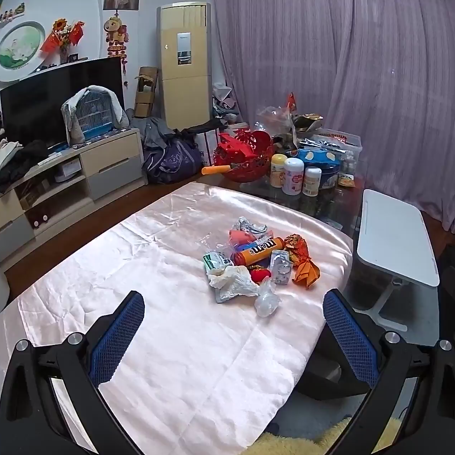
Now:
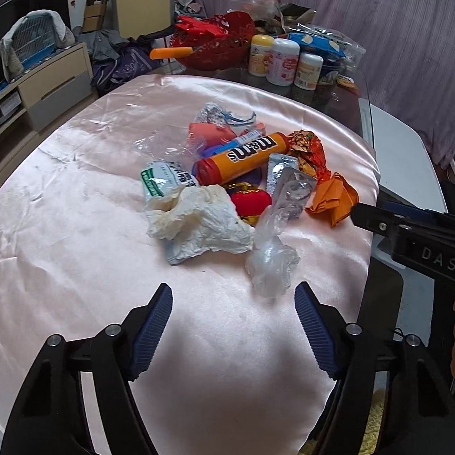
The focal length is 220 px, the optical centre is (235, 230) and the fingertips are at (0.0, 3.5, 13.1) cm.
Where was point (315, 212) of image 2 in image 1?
[296, 281]
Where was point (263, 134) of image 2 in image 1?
[270, 238]
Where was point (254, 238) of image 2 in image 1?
[258, 290]
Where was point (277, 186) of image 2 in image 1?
[273, 267]
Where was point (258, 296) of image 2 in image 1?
[260, 319]
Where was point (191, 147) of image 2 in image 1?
[231, 245]
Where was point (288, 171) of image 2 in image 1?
[279, 259]
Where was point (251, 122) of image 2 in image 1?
[264, 231]
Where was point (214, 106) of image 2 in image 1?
[244, 220]
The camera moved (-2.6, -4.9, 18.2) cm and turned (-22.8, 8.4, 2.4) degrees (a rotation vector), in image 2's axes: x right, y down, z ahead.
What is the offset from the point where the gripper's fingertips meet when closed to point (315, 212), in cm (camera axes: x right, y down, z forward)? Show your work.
In image 1: (296, 281)
Lens distortion: small
Without the rotation = (296, 281) rotated by (22.8, -8.4, -2.4) degrees = (262, 190)
Shift in x = 262 - 315 = -53 px
Pixels from centre = 262 - 235 = 27 px
Depth = (focal length * move right - pixels from centre * move ahead) / shift = (220 * (-2.6) - 27 * 18.2) / (-53) = (-572 - 491.4) / (-53) = -1063.4 / (-53) = 20.1 cm
Right of the camera ~ 7.6 cm
Down from the camera ~ -1.7 cm
Offset = (right, down, depth) - fingertips = (7.6, -1.7, 20.1) - (0.0, 3.5, 13.1) = (7.6, -5.2, 7.0) cm
Between the fingers? no
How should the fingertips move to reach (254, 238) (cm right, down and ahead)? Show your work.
In image 1: (258, 290)
Lens distortion: too large to triangulate
Estimated depth ~ 15.9 cm
Right of the camera = (x - centre x) * depth / focal length = (254 - 235) * 15.9 / 220 = 1.4 cm
Down from the camera = (y - centre y) * depth / focal length = (238 - 230) * 15.9 / 220 = 0.6 cm
Offset = (right, down, depth) - fingertips = (1.4, 0.6, 15.9) - (0.0, 3.5, 13.1) = (1.4, -2.9, 2.8) cm
Between the fingers? no
